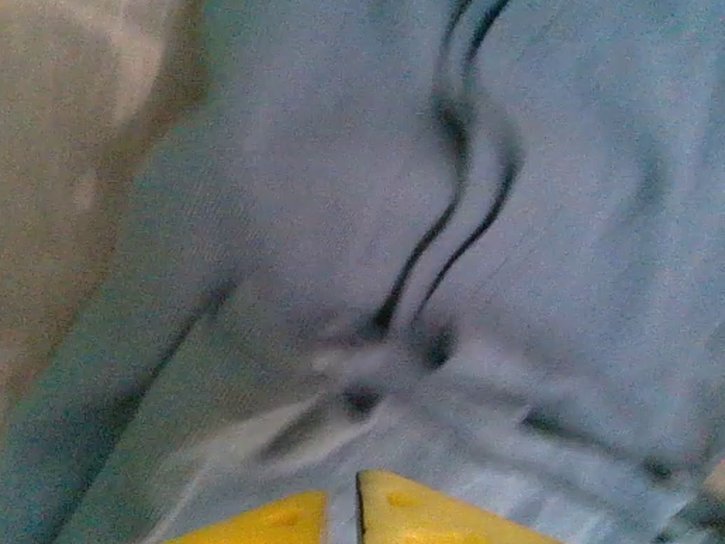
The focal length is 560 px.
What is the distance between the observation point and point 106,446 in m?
0.103

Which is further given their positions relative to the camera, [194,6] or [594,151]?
[594,151]

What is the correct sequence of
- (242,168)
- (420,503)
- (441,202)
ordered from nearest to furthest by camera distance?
(420,503)
(242,168)
(441,202)

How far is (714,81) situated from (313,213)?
121 millimetres

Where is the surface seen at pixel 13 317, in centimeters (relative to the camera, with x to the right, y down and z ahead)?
(-5.7, 0.7, 8.7)

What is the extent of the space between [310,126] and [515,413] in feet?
0.338

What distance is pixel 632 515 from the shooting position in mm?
204

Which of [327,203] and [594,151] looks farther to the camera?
[594,151]

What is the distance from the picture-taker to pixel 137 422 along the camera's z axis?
0.104 meters

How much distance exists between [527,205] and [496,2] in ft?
0.150

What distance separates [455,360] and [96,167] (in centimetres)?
9.3

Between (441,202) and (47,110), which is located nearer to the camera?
(47,110)

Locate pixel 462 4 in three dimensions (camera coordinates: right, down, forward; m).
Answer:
(0.020, -0.054, 0.116)

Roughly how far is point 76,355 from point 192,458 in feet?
0.107

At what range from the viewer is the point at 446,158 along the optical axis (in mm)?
122

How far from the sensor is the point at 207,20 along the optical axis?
0.300 feet

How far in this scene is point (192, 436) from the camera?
0.109 m

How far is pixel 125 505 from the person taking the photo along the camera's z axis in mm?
105

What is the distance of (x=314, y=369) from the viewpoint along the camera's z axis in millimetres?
122

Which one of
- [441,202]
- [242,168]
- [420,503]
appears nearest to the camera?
[420,503]

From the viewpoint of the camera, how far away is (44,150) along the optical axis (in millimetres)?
84

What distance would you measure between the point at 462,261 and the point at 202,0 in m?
0.078

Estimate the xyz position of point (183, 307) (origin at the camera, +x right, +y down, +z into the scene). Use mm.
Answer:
(-33, 7, 101)
